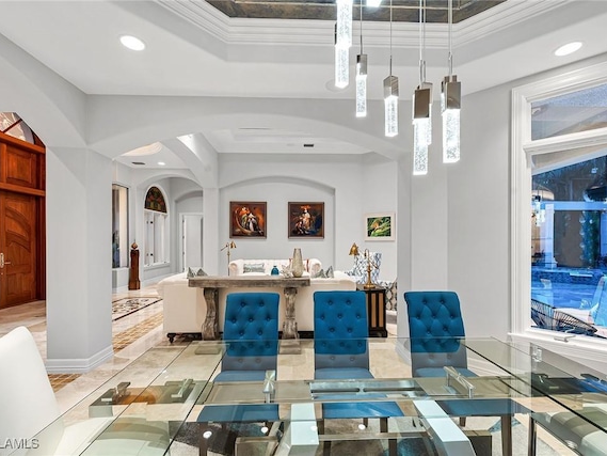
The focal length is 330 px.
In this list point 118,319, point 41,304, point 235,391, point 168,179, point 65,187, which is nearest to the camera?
point 235,391

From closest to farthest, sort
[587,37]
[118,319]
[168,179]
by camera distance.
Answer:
1. [587,37]
2. [118,319]
3. [168,179]

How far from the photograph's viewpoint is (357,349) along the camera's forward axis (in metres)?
2.46

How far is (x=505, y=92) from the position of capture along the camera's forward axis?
3.07m

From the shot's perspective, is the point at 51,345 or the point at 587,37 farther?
the point at 51,345

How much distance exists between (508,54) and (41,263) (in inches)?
333

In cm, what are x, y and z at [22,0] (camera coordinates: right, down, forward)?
(-167, -135, 198)

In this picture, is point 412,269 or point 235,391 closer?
point 235,391

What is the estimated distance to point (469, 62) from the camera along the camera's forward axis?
107 inches

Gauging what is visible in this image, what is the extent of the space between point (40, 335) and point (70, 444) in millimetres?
3999

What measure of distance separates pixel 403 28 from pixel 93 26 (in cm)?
229

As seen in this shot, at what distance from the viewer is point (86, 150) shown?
3375 millimetres

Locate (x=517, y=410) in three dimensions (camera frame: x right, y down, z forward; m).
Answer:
(1.21, 1.03, 1.85)

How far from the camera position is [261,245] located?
26.2ft

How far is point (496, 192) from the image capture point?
123 inches

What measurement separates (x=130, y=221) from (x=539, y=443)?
29.2 feet

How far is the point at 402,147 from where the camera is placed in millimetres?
3567

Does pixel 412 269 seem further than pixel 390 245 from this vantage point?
No

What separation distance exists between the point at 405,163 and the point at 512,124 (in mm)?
1060

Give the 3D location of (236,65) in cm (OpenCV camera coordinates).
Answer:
(-56, -135, 276)

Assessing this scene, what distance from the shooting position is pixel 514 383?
6.45ft

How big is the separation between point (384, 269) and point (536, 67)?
4.90m

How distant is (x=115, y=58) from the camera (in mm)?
2634
